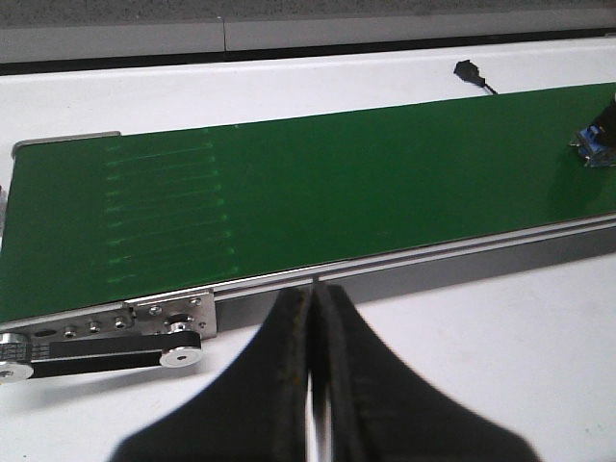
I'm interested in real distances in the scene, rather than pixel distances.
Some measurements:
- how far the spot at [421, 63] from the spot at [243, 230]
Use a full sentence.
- The segment joining the spot at [421, 63] and the spot at [243, 230] has a length of 377mm.
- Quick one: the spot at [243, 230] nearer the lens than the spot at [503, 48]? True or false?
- true
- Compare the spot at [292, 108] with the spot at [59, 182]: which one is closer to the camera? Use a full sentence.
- Weighing the spot at [292, 108] against the spot at [59, 182] for camera distance, the nearer is the spot at [59, 182].
